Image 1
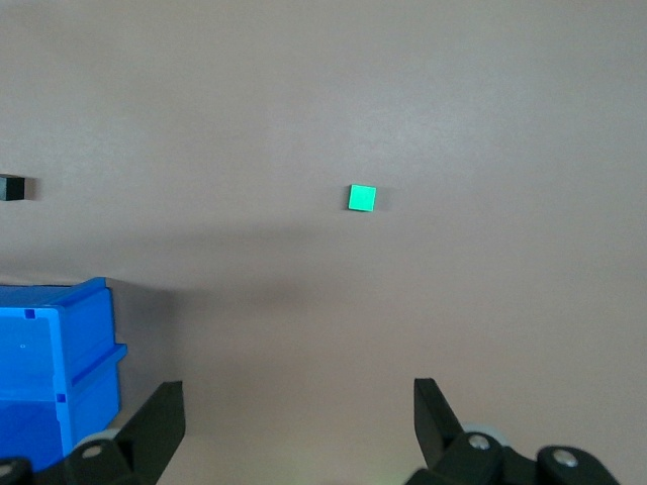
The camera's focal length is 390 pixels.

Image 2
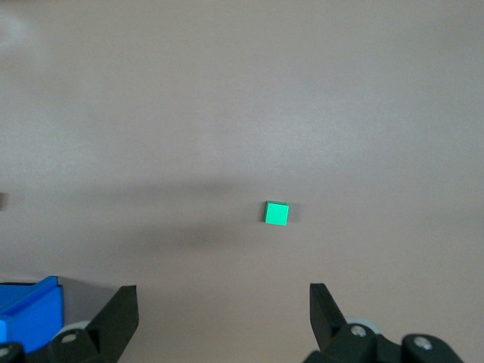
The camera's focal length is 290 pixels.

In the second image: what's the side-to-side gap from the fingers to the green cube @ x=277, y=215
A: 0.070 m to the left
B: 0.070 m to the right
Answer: B
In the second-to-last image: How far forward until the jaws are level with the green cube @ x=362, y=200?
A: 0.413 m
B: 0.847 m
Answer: A
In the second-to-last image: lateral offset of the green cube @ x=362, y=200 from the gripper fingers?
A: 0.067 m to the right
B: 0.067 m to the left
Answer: A
